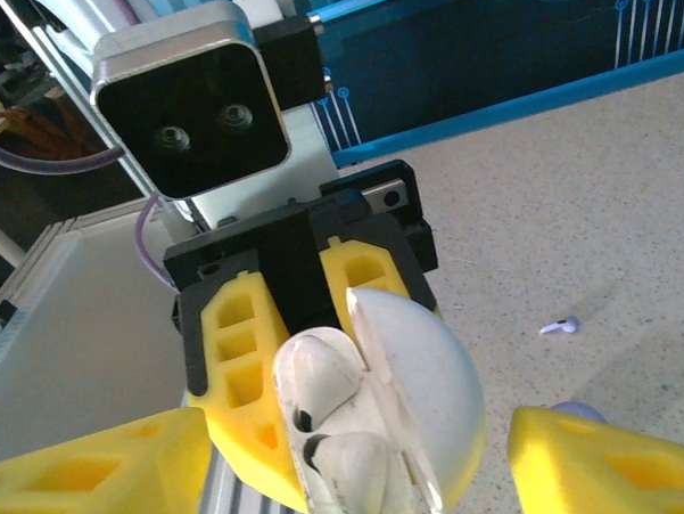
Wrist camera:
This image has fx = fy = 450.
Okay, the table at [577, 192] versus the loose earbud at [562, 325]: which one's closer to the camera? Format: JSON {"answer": "loose earbud"}
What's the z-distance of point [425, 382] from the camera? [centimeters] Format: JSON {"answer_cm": 7.9}
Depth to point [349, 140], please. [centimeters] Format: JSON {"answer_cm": 79.4}
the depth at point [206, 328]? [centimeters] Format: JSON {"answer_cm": 12.3}
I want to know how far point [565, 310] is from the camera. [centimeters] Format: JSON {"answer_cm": 41.7}
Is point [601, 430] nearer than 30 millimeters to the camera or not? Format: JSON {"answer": false}
